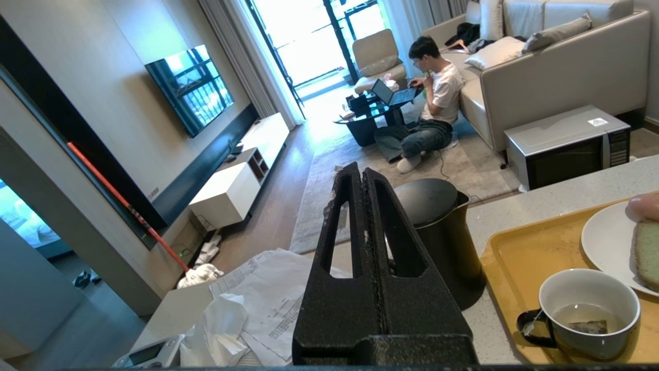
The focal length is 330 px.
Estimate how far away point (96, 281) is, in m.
3.422
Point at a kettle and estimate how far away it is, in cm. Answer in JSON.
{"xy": [433, 202], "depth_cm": 47.2}
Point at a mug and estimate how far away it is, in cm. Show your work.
Location: (577, 286)
Edge pixels: (571, 352), (590, 269)
Size in the image = sqrt((590 - 571)**2 + (352 - 269)**2) = 85 px
Actual size ~ 9.7 cm
Depth = focal length * actual size / size in the image = 330 * 9.7 / 85 = 37.7 cm
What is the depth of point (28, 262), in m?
2.813
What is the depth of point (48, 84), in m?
2.051
